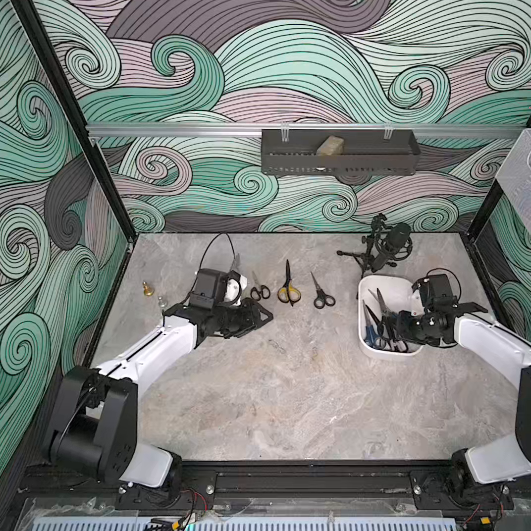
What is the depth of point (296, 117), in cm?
96.5
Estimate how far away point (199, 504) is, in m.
0.725
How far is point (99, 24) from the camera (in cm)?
79.6
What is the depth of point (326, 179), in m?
1.143
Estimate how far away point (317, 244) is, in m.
1.215
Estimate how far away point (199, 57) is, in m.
0.847
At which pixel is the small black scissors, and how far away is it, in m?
(257, 291), 1.087 m
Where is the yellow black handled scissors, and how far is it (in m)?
(288, 292), 1.070 m
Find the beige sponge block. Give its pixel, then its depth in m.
(332, 145), 0.936 m
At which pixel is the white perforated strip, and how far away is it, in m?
(328, 528), 0.711 m
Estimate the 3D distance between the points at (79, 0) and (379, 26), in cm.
64.6
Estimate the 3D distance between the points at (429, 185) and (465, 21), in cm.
44.7
